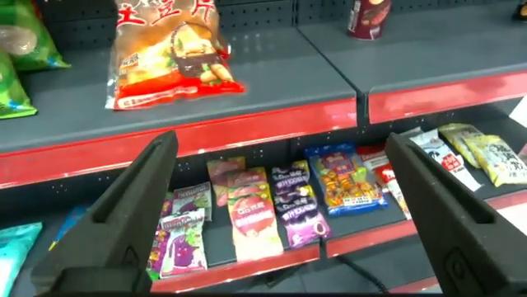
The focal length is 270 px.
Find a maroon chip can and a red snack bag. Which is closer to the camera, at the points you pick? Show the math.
Maroon chip can: pixel (366, 25), depth ≈ 49.5 cm
Red snack bag: pixel (170, 48), depth ≈ 35.7 cm
Compare the depths: 35.7 < 49.5
Answer: red snack bag
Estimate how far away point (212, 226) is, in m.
0.683
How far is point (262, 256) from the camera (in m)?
0.627
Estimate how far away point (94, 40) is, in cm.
51.6
